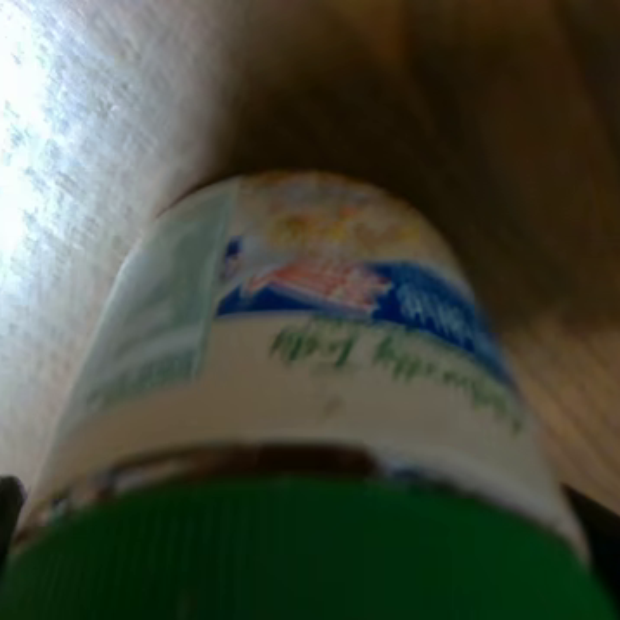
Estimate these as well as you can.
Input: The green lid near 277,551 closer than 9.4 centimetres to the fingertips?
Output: yes
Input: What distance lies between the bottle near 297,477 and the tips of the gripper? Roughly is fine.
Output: The bottle near 297,477 is located 0.05 metres from the end effector's fingertips.
